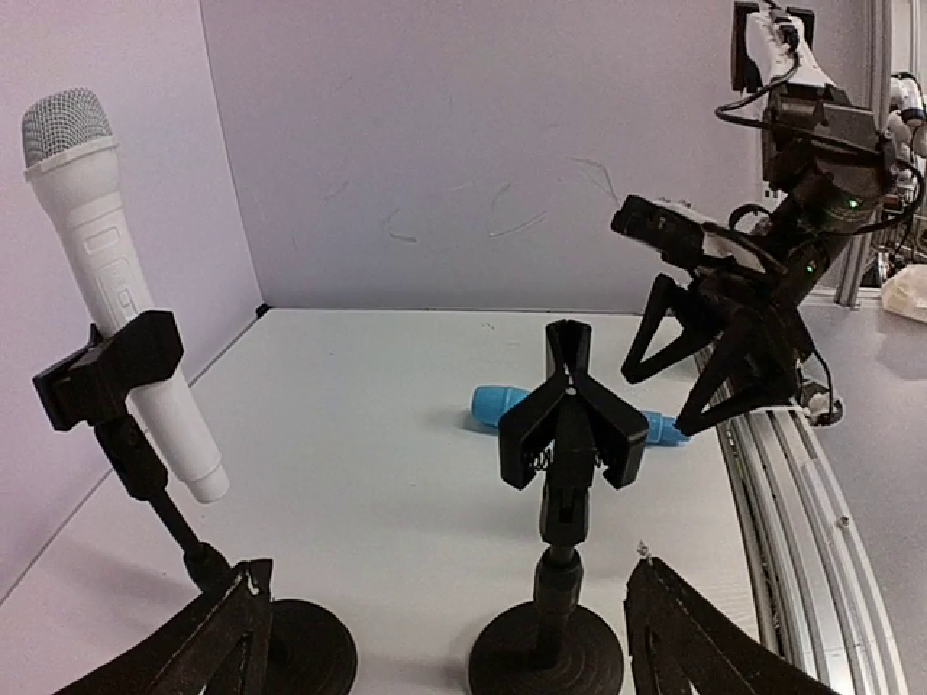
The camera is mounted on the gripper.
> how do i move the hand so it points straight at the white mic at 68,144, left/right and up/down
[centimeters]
16.3 cm left; 9.7 cm up
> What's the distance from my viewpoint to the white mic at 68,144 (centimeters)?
15.6 cm
